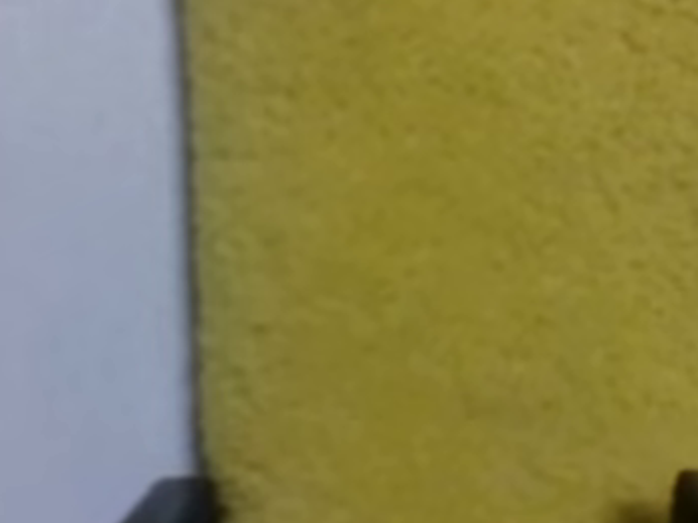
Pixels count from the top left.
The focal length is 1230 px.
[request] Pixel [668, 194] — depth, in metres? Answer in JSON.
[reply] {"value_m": 0.123}
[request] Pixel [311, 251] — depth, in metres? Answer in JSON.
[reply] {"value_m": 0.119}
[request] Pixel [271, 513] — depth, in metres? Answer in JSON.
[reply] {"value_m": 0.120}
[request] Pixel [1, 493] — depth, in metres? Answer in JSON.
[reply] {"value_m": 0.117}
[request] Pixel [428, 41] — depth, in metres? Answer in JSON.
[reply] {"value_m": 0.118}
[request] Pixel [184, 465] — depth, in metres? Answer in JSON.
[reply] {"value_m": 0.119}
